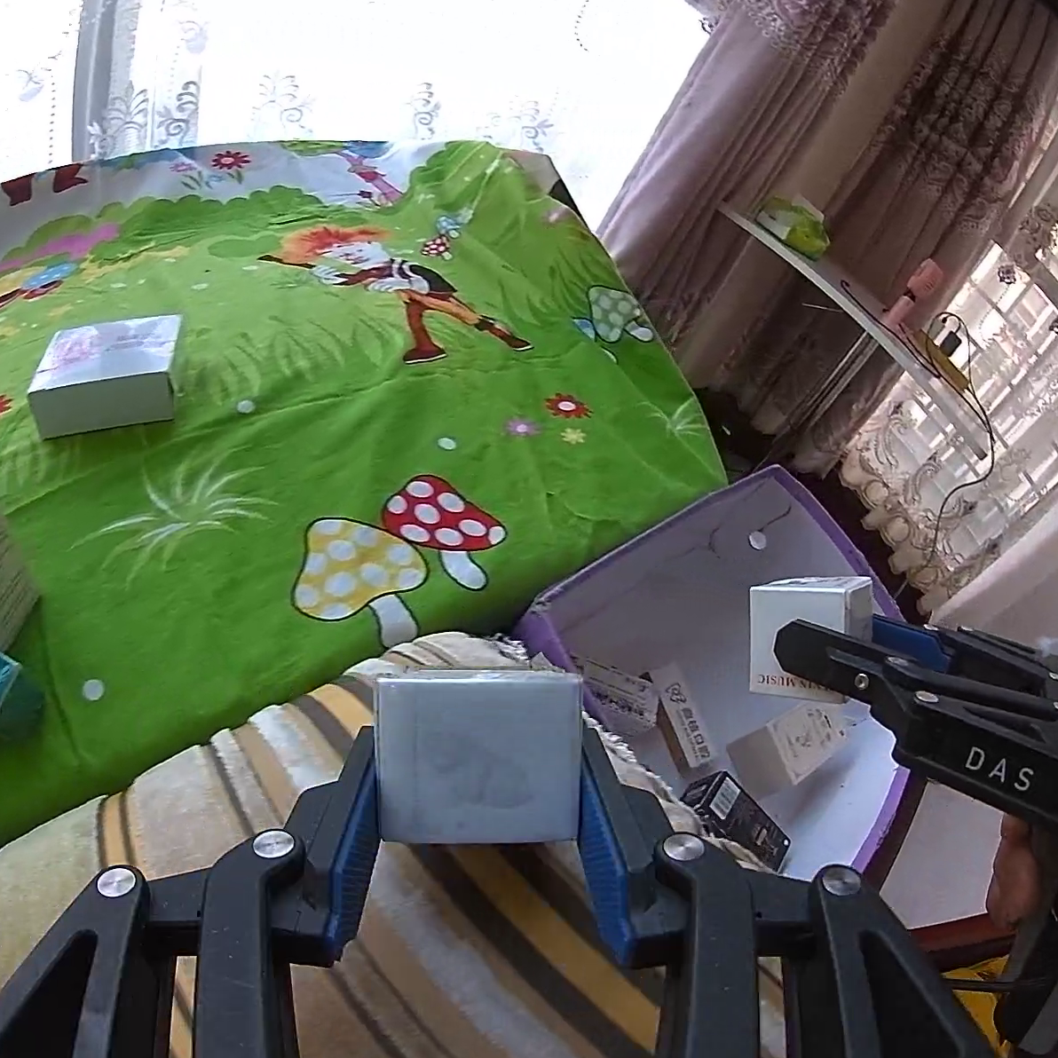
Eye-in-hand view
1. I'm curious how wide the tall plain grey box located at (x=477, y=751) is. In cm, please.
4.0 centimetres
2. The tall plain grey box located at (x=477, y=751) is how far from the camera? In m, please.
0.102 metres
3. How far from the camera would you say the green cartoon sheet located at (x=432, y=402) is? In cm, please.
32.6 centimetres
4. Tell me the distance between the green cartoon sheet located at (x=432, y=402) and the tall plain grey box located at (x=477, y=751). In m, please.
0.272 metres
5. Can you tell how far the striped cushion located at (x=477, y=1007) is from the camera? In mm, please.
96 millimetres
